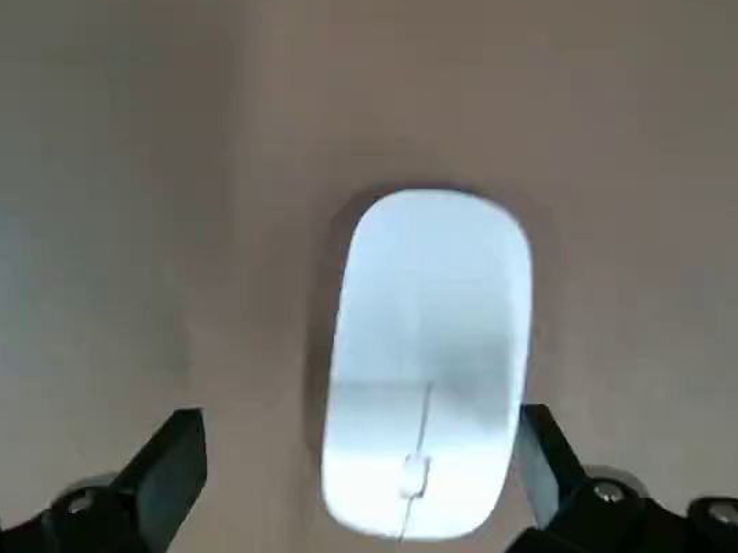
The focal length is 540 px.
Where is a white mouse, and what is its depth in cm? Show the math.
Pixel: (436, 298)
Opposite edges: (332, 353), (524, 376)
Span in the image = sqrt((524 - 332)^2 + (376 - 353)^2) = 193 px
Physical span: about 6.0 cm
Depth = focal length * physical span / span in the image = 540 * 6.0 / 193 = 16.8 cm
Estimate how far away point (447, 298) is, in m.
0.165
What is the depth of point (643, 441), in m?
0.187
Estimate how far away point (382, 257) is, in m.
0.164
